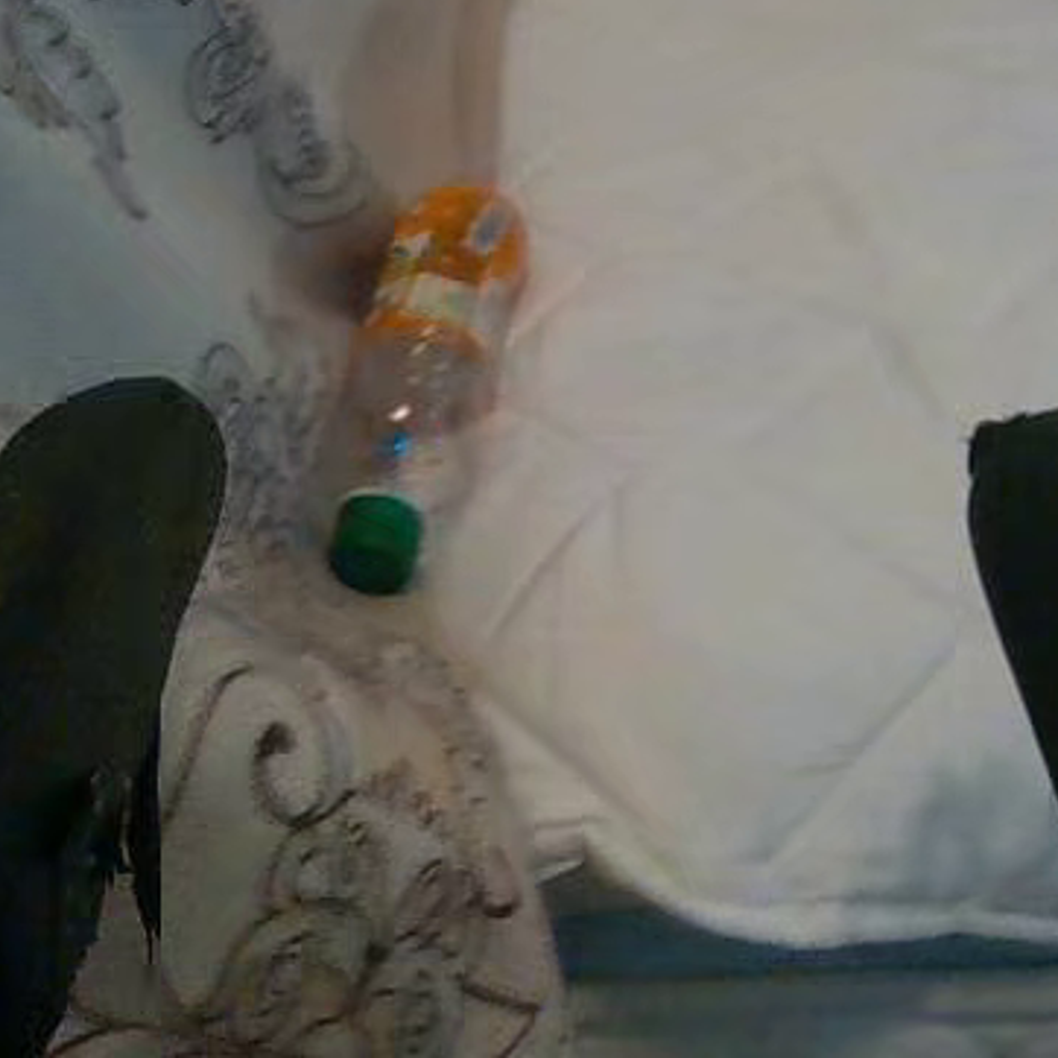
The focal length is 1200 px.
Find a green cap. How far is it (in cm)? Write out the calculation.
Pixel: (381, 530)
Edge pixels: (364, 590), (388, 494)
Apparent span = √((388 - 364)² + (590 - 494)²) = 99 px
Physical span ≈ 3.3 cm
Distance from the camera = focal length × physical span / apparent span = 1200 × 3.3 / 99 = 40.0 cm
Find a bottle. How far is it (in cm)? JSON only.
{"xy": [425, 349], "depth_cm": 43.8}
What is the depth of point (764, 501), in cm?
39.1
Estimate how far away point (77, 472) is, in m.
0.081
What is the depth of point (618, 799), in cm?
33.5
